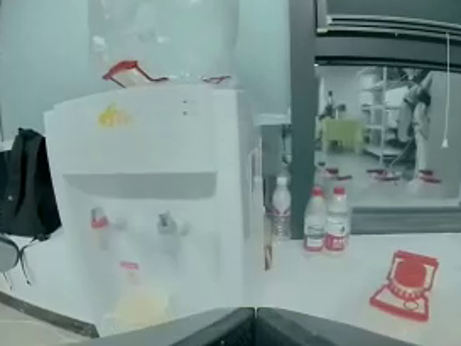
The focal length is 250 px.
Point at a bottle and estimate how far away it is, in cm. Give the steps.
Pixel: (338, 218)
Opposite edges: (336, 186), (336, 252)
Size in the image = 252 - 186 = 66 px
Physical size ≈ 19.7 cm
Depth = focal length × physical size / size in the image = 250 × 19.7 / 66 = 74.6 cm
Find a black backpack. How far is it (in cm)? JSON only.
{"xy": [26, 208], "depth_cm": 89.0}
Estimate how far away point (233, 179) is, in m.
0.302
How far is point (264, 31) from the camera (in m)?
0.800
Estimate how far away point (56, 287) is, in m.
0.804
